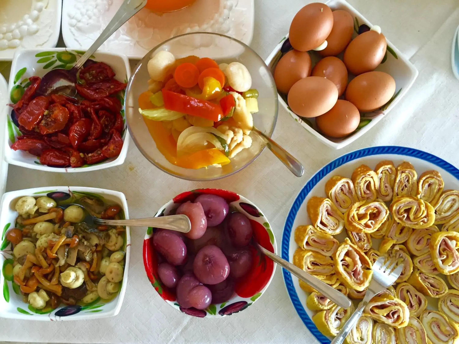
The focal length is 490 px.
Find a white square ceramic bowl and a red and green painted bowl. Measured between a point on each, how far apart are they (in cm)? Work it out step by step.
White square ceramic bowl: at (40, 69), depth ~ 59.1 cm
Red and green painted bowl: at (242, 285), depth ~ 54.5 cm
Gap in the image plane ~ 34.8 cm
Depth gap = 59.1 - 54.5 = 4.6 cm
Straight-line distance = sqrt(gap in the image plane**2 + depth gap**2) = sqrt(34.8**2 + 4.6**2) = 35.1 cm
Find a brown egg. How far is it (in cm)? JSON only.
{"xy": [312, 96], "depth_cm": 53.9}
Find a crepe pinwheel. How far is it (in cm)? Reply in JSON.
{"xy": [352, 266], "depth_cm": 56.2}
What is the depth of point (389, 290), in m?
0.570
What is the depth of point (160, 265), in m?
0.538
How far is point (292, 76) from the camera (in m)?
0.563
